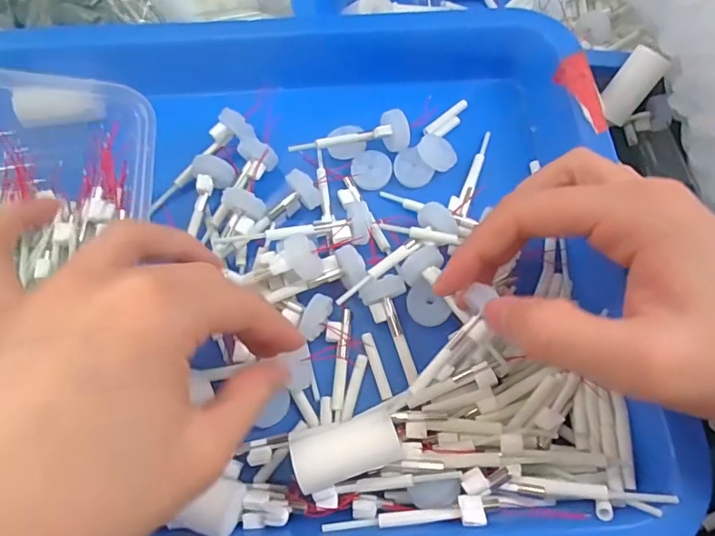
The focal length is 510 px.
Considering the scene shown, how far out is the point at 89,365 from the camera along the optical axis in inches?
4.88

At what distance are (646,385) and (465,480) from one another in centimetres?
8.1

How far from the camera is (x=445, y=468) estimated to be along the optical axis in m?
0.198

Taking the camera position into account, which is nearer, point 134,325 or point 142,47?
point 134,325

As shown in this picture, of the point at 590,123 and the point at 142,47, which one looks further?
the point at 142,47

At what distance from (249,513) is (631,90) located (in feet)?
0.939

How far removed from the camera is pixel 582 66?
255mm

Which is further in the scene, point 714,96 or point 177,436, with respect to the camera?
point 714,96

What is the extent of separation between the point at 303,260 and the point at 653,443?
0.509 feet

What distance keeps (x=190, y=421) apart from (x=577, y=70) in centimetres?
23.9

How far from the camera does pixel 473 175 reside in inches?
10.36

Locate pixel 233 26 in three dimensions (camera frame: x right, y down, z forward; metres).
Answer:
(-0.070, -0.137, 0.292)

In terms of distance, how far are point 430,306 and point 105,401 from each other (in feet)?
0.481

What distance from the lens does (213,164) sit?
0.256 metres

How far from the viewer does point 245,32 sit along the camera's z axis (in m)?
0.292

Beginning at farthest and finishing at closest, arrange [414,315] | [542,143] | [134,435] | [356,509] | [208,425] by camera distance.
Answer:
1. [542,143]
2. [414,315]
3. [356,509]
4. [208,425]
5. [134,435]

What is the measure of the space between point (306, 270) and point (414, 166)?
0.085 m

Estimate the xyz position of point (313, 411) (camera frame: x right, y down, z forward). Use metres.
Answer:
(-0.019, 0.062, 0.221)

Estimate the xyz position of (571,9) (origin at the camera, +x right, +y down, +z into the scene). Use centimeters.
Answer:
(14.0, -16.9, 33.2)

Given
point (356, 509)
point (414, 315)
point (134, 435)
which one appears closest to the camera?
point (134, 435)

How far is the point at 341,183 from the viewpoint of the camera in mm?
266

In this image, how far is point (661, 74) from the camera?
10.84 inches

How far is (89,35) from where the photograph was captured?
0.284m
